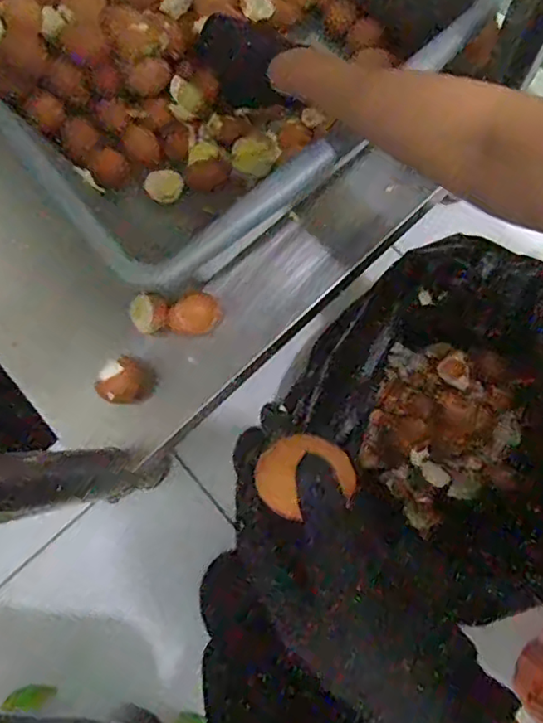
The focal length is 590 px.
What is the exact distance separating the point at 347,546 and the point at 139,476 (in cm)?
22.3

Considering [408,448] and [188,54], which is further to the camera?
[408,448]

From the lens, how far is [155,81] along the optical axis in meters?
0.626

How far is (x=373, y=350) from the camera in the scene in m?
0.692

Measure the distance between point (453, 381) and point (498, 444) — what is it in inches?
3.41

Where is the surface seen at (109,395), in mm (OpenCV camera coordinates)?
(-154, 28, 608)

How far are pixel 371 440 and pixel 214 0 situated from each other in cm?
53.3

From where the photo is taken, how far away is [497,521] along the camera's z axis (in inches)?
26.00

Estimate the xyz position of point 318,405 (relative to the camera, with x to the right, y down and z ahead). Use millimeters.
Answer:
(60, 48, 701)

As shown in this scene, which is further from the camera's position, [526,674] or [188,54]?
[526,674]

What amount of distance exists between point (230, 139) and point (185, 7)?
0.152m

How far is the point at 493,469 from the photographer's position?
0.668 metres

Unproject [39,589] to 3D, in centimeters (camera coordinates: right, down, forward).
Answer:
(-26.4, 26.0, 77.0)

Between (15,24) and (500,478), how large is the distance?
712 millimetres

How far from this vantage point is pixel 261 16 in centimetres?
63.1

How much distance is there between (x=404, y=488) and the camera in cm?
68.3

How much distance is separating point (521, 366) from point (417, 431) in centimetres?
14.2

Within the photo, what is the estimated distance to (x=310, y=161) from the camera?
0.633 metres

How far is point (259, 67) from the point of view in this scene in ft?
2.018

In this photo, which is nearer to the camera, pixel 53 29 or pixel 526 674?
pixel 53 29

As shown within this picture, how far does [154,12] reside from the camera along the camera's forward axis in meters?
0.605
